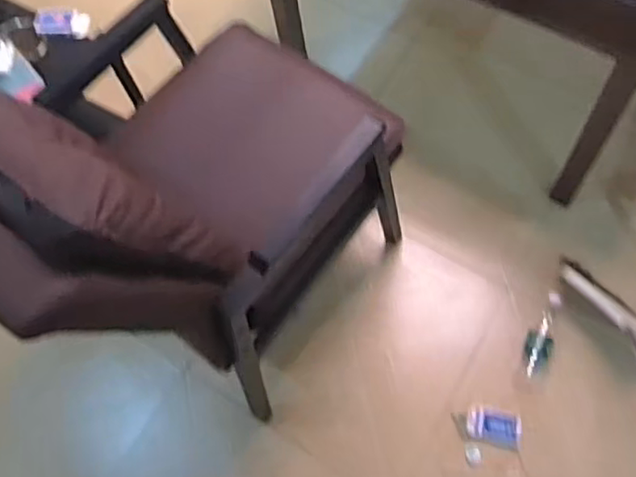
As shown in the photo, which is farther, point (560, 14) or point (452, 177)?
point (452, 177)

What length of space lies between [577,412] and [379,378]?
0.483 m

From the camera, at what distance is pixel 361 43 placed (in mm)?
1988

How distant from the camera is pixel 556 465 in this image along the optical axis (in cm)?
155.7

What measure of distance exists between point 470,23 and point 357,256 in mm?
877

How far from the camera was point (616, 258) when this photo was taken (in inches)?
69.54

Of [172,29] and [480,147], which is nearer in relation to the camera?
[172,29]

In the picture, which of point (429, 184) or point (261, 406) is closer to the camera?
point (261, 406)

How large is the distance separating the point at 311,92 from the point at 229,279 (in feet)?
1.701

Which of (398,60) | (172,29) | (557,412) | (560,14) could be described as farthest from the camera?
(398,60)

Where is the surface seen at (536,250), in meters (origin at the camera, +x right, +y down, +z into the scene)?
(0.584, 0.031, 1.709)

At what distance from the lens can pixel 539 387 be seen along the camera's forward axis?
161.2cm

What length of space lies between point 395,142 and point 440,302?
1.753ft

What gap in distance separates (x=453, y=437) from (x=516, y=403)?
6.91 inches

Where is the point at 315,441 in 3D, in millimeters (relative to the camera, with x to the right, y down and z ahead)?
(-4, 477, 1595)

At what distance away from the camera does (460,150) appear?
182.2 centimetres

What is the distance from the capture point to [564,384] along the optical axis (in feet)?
5.270

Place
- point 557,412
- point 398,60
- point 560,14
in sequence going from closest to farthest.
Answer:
point 560,14, point 557,412, point 398,60

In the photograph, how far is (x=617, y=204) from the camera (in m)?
1.851

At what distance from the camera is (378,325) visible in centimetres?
170.4

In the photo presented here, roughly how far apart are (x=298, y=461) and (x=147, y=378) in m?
0.436

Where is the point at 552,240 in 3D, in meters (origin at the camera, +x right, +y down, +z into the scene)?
(0.654, 0.003, 1.779)

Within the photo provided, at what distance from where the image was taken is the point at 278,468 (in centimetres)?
156.4
